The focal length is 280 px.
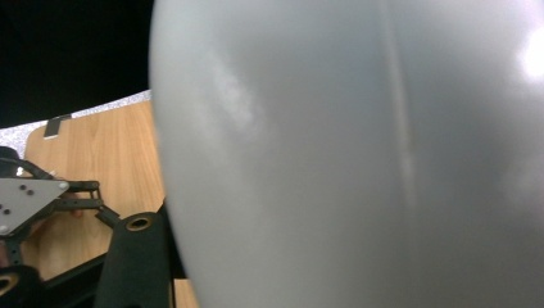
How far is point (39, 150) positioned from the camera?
17.34 inches

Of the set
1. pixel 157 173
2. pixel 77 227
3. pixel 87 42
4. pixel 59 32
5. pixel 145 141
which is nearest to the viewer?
pixel 77 227

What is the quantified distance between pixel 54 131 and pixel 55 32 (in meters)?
0.775

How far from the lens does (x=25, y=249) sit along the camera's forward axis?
33.5 cm

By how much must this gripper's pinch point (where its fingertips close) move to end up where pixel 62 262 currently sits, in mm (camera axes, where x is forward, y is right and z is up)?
(212, -254, -121)

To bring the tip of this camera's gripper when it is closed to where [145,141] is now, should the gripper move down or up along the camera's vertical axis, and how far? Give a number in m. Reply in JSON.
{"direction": "up", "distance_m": 0.026}

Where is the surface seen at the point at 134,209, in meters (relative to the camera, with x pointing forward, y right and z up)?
(0.372, -0.184, -0.075)

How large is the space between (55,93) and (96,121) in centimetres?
89.7

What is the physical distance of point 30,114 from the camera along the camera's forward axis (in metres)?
1.166

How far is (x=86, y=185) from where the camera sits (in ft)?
1.059

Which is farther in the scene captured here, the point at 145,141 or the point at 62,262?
the point at 145,141

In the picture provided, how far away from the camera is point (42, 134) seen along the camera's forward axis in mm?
467

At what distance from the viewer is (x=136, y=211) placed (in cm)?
37.1

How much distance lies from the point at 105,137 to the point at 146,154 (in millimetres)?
89

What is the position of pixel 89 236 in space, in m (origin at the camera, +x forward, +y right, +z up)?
(0.346, -0.228, -0.104)

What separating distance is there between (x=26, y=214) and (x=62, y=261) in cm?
10.8

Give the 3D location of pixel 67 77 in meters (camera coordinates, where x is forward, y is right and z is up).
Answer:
(1.120, -0.826, 0.308)

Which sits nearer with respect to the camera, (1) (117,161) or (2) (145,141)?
(1) (117,161)

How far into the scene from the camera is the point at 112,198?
1.261 ft

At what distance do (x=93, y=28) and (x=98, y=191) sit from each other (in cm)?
99.5

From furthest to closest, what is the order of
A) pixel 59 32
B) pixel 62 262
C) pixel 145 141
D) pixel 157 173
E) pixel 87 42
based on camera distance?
pixel 87 42, pixel 59 32, pixel 145 141, pixel 157 173, pixel 62 262

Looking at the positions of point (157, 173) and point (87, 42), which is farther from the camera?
point (87, 42)

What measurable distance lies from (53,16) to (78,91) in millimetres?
314

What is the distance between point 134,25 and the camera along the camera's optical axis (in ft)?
3.662

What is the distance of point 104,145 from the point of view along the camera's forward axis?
0.451 m

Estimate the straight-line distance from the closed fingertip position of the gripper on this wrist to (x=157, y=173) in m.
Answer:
0.350
